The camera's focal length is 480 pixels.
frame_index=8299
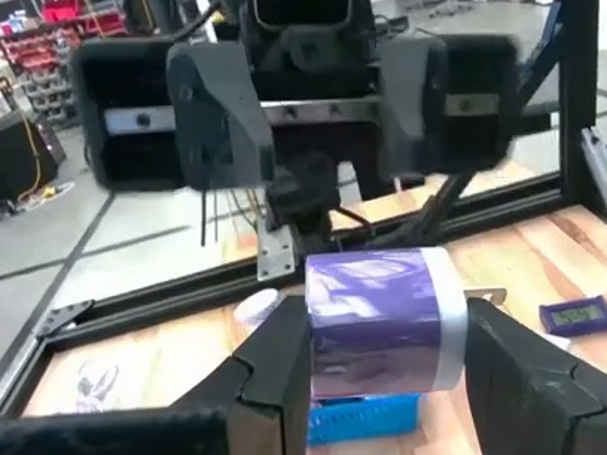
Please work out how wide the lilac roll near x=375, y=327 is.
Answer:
~30 millimetres
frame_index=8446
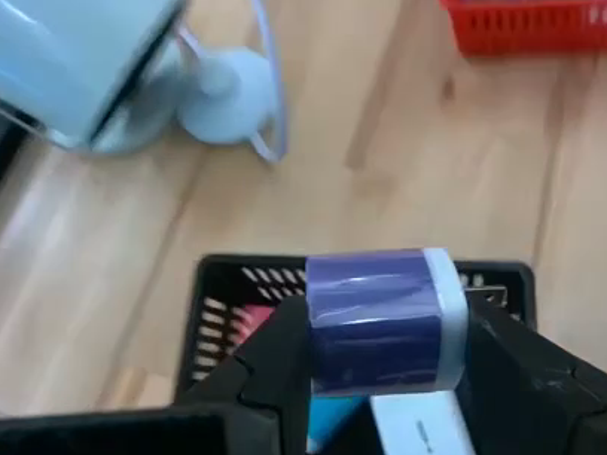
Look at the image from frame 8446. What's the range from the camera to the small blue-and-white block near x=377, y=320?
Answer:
~92 millimetres
